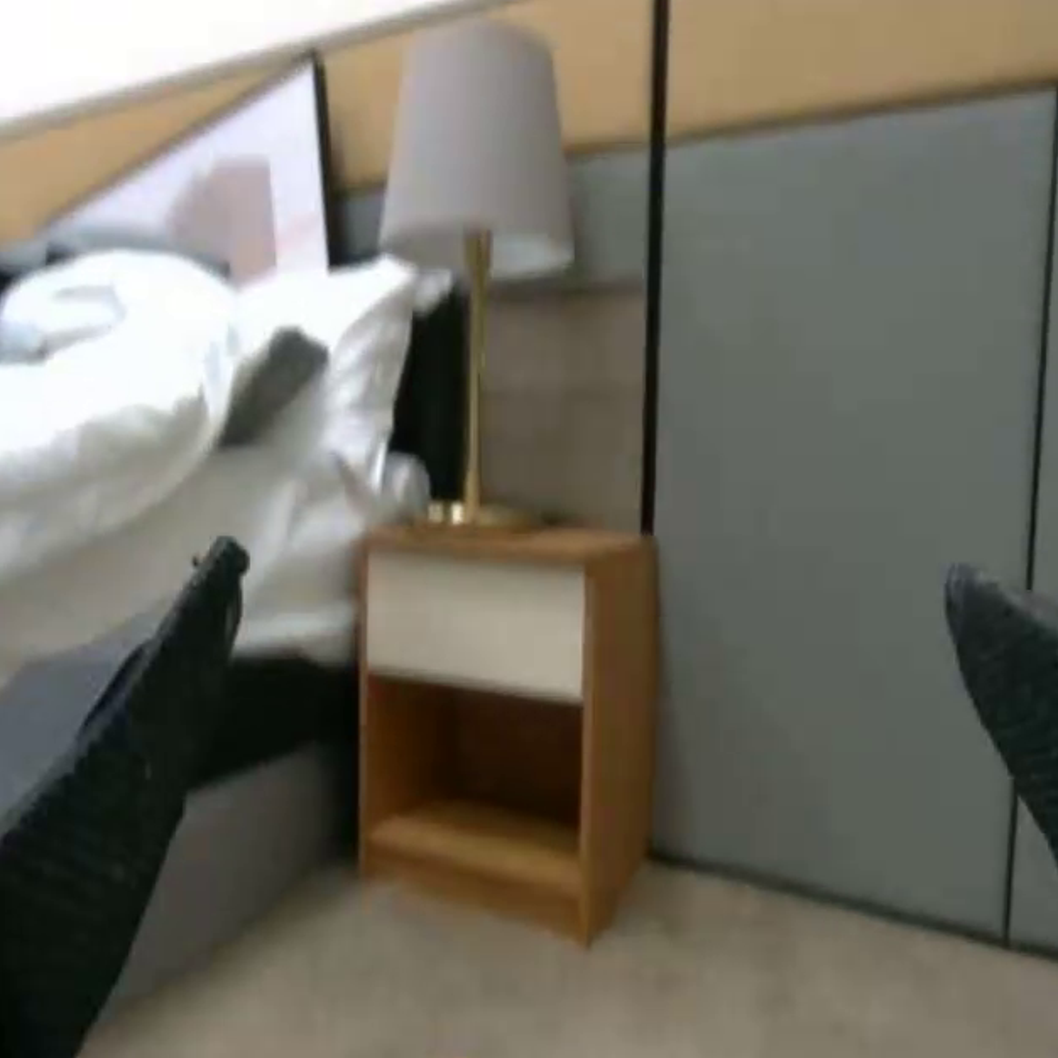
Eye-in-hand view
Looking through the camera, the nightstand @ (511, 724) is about 145 cm away.
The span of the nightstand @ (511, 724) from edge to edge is 47 cm.
